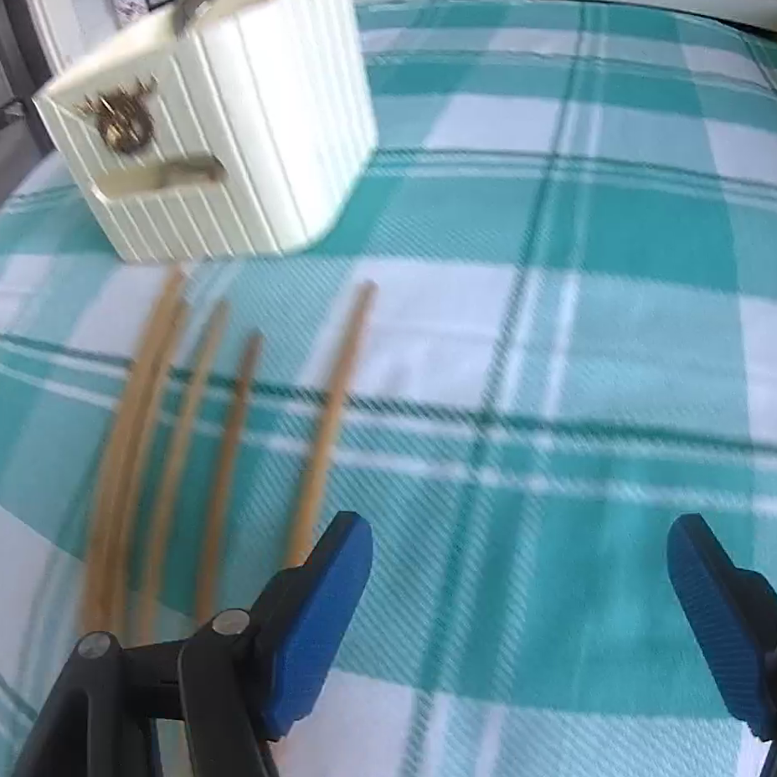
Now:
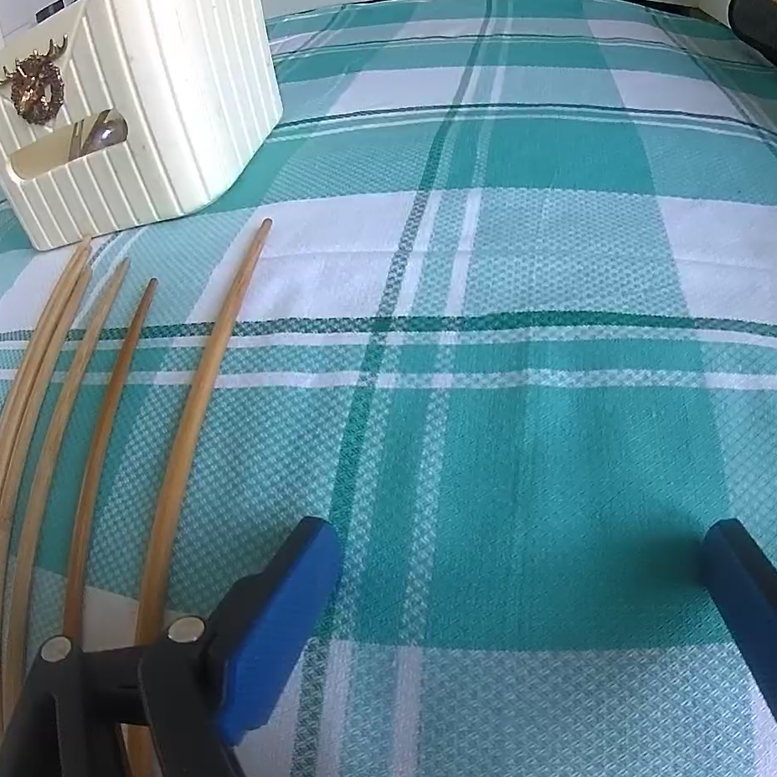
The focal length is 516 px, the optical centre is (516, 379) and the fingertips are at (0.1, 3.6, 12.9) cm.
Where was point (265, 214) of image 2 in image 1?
[368, 274]
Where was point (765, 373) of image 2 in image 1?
out of view
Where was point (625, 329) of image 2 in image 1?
[693, 447]
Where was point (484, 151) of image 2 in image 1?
[582, 225]
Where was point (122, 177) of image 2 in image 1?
[219, 214]
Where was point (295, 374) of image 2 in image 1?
[407, 460]
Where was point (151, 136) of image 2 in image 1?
[250, 181]
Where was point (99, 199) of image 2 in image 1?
[193, 230]
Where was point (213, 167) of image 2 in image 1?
[313, 210]
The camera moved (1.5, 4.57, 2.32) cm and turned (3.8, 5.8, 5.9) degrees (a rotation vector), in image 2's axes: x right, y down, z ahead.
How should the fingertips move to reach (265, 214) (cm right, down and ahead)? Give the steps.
Match in image 1: (368, 274)
Lens distortion: too large to triangulate
Depth by eye ~ 19.9 cm
Right of the camera ~ -11.1 cm
Down from the camera ~ -7.3 cm
From the fingertips = (right, down, depth) - fingertips = (-11.1, -7.3, 19.9) - (0.1, 3.6, 12.9) = (-11.2, -10.9, 7.0) cm
Between the fingers? no
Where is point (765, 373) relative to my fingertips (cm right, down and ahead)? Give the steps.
Match in image 1: out of view, so can't triangulate
Depth by eye ~ 14.5 cm
Right of the camera ~ 7.6 cm
Down from the camera ~ -0.2 cm
From the fingertips = (right, down, depth) - fingertips = (7.6, -0.2, 14.5) - (0.1, 3.6, 12.9) = (7.5, -3.8, 1.6) cm
Between the fingers? no
